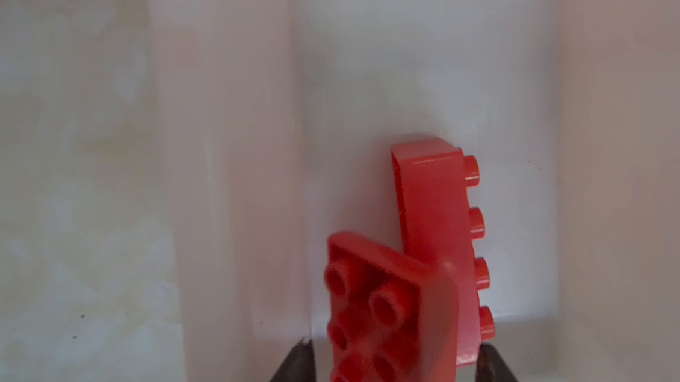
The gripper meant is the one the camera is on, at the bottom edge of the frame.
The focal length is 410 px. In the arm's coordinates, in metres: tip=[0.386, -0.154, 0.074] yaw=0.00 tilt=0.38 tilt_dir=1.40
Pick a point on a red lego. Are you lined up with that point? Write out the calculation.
Red lego: pixel (387, 361)
Spot straight below the gripper: (389, 347)
Gap right in the picture ≈ 0.000 m
Gap up in the picture ≈ -0.004 m
Picture right, in the arm's axes = (cos(yaw), sin(yaw)) = (cos(0.00), sin(0.00)) = (1.000, 0.000)
Picture up, in the arm's axes = (-sin(yaw), cos(yaw)) = (0.000, 1.000)
Move = gap right * picture right + gap up * picture up = 0.000 * (1.000, 0.000) + (-0.004) * (0.000, 1.000) = (0.000, -0.004) m
Target = tip + move = (0.386, -0.154) + (0.000, -0.004) = (0.386, -0.158) m
Distance to move = sqrt(0.000^2 + (-0.004)^2) = 0.004 m
Lined up (within 0.02 m)? 0.004 < 0.02, so yes
